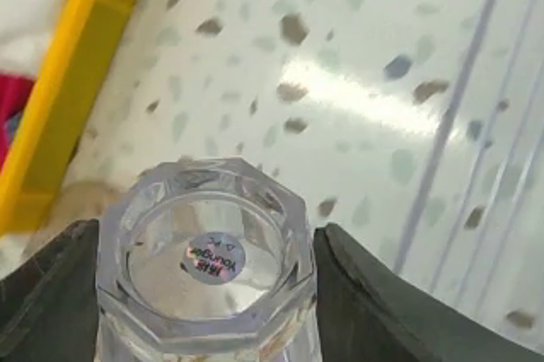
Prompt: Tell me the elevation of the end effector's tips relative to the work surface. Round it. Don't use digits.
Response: twenty-three centimetres

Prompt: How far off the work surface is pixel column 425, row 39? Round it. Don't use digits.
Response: zero centimetres

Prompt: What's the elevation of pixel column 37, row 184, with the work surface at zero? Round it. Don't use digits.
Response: three centimetres

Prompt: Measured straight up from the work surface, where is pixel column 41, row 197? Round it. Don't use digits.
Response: two centimetres

